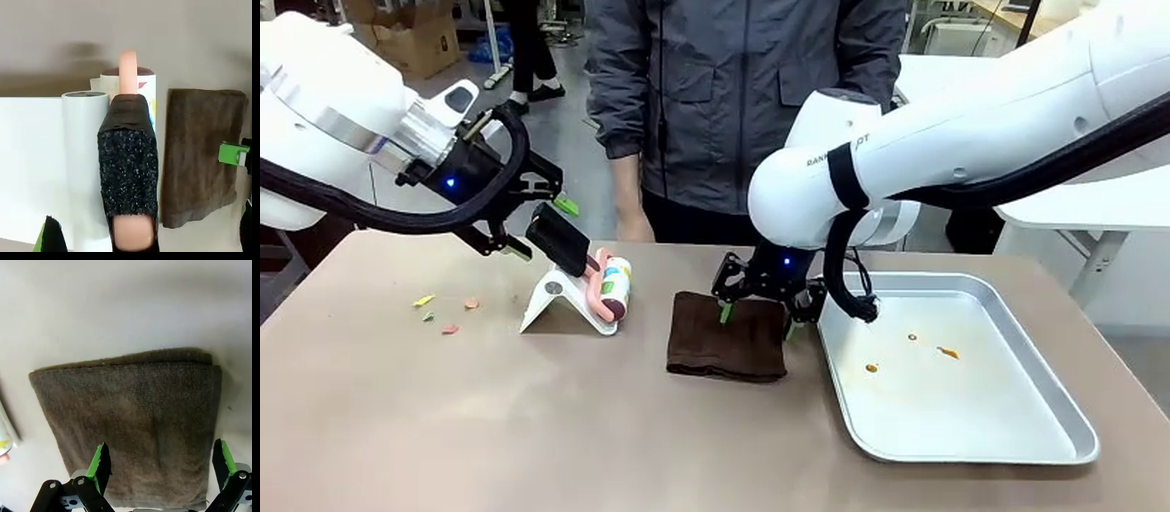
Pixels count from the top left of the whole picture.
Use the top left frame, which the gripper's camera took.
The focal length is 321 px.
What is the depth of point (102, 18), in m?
0.265
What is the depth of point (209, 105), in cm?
38.5
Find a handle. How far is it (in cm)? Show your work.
Position in the image: (130, 174)
Edges: (101, 183), (158, 179)
Apparent size = sqrt((158 - 101)^2 + (183 - 179)^2) = 57 px
Actual size: about 2.0 cm
Depth = focal length * actual size / apparent size = 321 * 2.0 / 57 = 11.3 cm
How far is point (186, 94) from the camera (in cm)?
35.0
